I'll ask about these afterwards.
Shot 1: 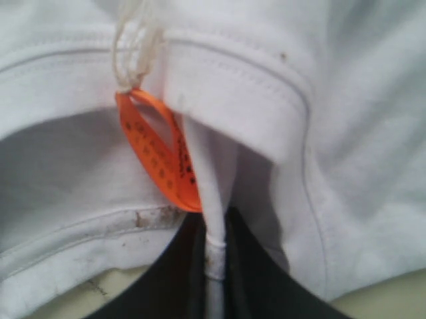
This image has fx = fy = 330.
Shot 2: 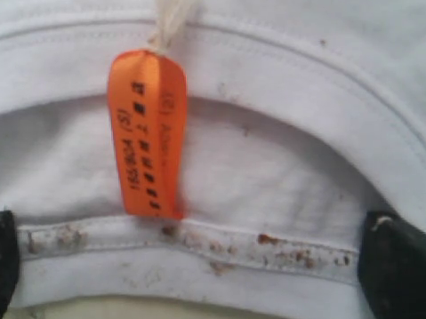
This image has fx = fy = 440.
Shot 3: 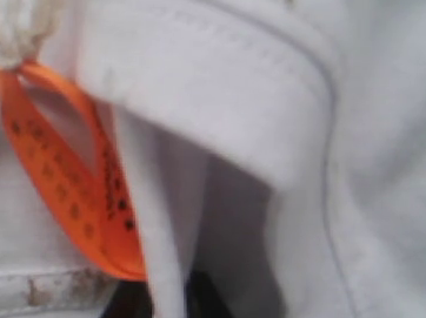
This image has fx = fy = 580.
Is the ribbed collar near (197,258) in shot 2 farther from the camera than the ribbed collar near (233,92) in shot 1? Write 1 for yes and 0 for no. 1
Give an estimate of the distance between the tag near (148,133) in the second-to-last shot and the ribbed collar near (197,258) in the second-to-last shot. 47 millimeters
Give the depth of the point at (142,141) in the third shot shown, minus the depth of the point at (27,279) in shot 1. -35 millimeters
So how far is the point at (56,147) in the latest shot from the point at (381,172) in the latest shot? 67 millimeters
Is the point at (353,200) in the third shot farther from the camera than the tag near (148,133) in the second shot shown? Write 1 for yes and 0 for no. 1
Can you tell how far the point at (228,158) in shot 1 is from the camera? 108 millimeters
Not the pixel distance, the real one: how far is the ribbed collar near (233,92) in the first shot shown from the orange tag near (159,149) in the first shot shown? 37 millimeters
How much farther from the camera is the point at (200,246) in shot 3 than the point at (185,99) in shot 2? 22 millimeters
